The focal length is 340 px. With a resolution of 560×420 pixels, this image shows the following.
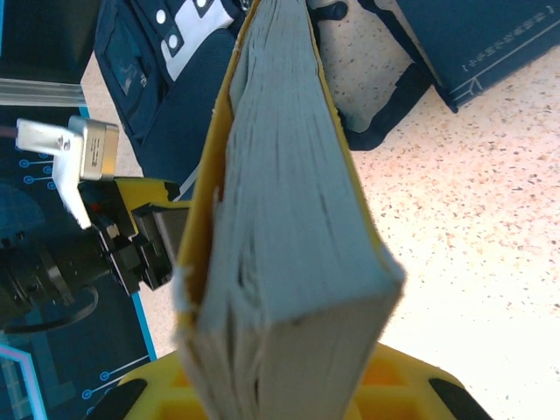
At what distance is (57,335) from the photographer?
69.1 cm

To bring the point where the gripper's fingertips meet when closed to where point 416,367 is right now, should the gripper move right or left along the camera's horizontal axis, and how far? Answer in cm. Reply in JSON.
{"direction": "right", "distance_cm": 2.5}

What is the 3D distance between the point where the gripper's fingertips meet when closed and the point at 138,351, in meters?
0.812

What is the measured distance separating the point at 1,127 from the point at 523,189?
907 millimetres

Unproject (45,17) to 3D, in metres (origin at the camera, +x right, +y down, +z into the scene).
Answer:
(-0.412, -0.343, 0.592)

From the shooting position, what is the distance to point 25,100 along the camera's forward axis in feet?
2.415

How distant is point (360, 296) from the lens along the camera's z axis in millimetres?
51

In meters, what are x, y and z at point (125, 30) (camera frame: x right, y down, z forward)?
(-0.197, -0.232, 0.428)

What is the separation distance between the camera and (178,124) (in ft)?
1.229

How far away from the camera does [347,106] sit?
291 millimetres

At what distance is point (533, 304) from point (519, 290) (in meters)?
0.011

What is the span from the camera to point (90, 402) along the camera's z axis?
69.7 centimetres

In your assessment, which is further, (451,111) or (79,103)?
(79,103)

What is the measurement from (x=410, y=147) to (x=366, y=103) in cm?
5.3

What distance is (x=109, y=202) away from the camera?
27.7 centimetres

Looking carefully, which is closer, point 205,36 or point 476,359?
point 476,359

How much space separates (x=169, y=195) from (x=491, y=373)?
31.6cm

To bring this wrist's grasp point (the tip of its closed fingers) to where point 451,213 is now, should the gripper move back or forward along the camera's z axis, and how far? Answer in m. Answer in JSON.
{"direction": "forward", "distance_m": 0.153}

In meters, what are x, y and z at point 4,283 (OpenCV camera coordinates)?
(-0.183, 0.046, 0.224)

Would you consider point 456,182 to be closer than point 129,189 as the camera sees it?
Yes

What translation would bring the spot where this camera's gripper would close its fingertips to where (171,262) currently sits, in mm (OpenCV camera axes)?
(-85, 3, 167)

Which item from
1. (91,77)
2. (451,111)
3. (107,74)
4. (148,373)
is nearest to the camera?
(148,373)

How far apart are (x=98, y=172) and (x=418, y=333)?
28.1 centimetres

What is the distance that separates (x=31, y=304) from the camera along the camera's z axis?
0.778 feet

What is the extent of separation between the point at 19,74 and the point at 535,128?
2.954ft

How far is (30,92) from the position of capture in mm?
740

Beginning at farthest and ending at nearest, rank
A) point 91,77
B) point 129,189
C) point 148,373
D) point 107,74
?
point 91,77 > point 107,74 > point 129,189 > point 148,373
